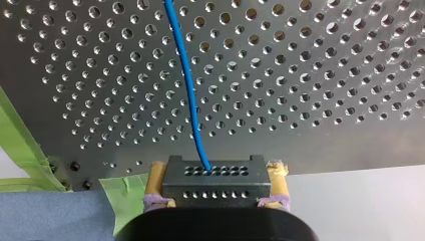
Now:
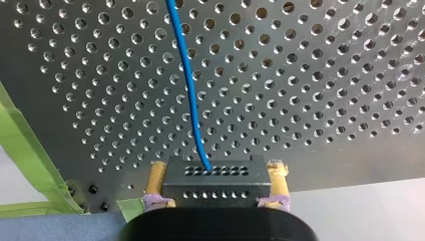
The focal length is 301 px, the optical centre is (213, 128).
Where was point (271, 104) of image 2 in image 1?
[257, 85]
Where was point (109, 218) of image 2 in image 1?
[92, 197]
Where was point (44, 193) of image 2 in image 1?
[25, 169]
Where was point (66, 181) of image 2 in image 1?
[47, 157]
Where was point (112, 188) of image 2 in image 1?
[95, 166]
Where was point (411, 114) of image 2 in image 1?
[399, 100]
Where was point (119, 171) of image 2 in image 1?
[103, 149]
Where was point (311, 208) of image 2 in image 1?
[296, 193]
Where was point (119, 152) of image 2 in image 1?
[102, 129]
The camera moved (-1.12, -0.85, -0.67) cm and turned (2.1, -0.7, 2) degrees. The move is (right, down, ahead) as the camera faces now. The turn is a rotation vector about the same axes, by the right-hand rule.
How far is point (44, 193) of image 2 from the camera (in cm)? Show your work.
Same point in image 1: (25, 169)
Lens distortion: small
Without the rotation = (25, 169) rotated by (-2.1, 0.7, -2) degrees = (31, 186)
Shift in x = 31 - 44 = -13 px
Pixels from centre = 31 - 213 = -182 px
Depth = (focal length * move right - pixels from centre * move ahead) / shift = (301 * (-1.12) - (-182) * (-0.67)) / (-13) = (-337.12 - 121.94) / (-13) = -459.06 / (-13) = 35.3 cm
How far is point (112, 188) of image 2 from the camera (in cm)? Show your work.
Same point in image 1: (95, 166)
Lens distortion: small
Without the rotation = (95, 166) rotated by (-2.1, 0.7, -2) degrees = (100, 181)
Shift in x = 100 - 112 = -12 px
Pixels from centre = 100 - 213 = -113 px
Depth = (focal length * move right - pixels from centre * move ahead) / shift = (301 * (-1.12) - (-113) * (-0.67)) / (-12) = (-337.12 - 75.71) / (-12) = -412.83 / (-12) = 34.4 cm
